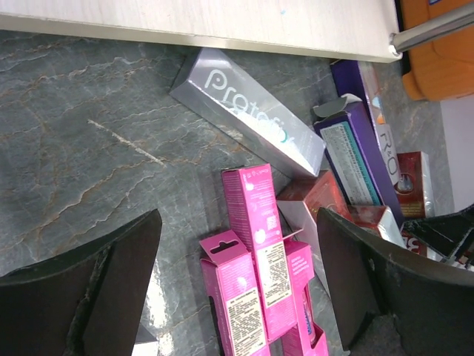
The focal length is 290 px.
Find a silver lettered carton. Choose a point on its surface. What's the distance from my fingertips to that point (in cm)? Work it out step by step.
Where the fingertips would meet: pixel (238, 215), depth ≈ 14.9 cm
Silver lettered carton: pixel (211, 84), depth ≈ 23.4 cm
Forward = object depth − fingertip depth = 23.4 − 14.9 = 8.5 cm
Right of the fingertips ≈ -2.2 cm
Down from the fingertips ≈ -9.4 cm
Total distance = √(forward² + right² + down²) = √(8.5² + (-2.2)² + (-9.4)²) = 12.9 cm
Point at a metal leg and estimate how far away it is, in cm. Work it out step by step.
Location: (458, 18)
Edge pixels: (429, 20), (437, 38)
Size in the image = √((437 − 429)² + (38 − 20)²) = 20 px
True size ≈ 2.3 cm
Depth = focal length × true size ÷ size in the image = 290 × 2.3 ÷ 20 = 33.4 cm
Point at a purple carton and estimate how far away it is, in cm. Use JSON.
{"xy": [352, 152], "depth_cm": 35.8}
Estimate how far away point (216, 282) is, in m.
0.23
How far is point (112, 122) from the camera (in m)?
0.22
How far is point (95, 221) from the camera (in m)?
0.21
